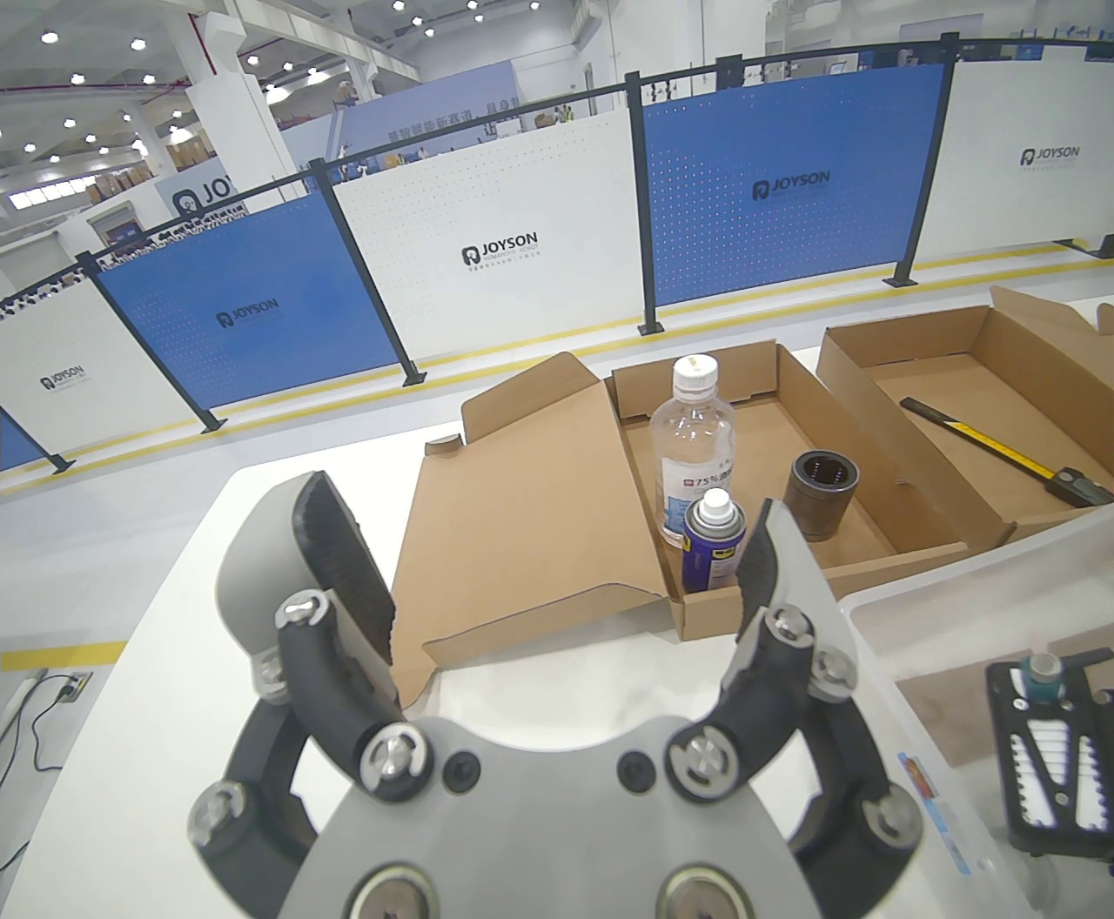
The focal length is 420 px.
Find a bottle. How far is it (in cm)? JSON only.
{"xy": [694, 425], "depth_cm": 30.8}
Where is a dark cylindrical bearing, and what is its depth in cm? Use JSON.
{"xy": [822, 477], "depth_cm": 35.8}
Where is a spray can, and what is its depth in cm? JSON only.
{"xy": [714, 521], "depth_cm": 29.3}
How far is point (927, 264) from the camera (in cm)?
223.2
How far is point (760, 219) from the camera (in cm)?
208.2
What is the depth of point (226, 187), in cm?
213.5
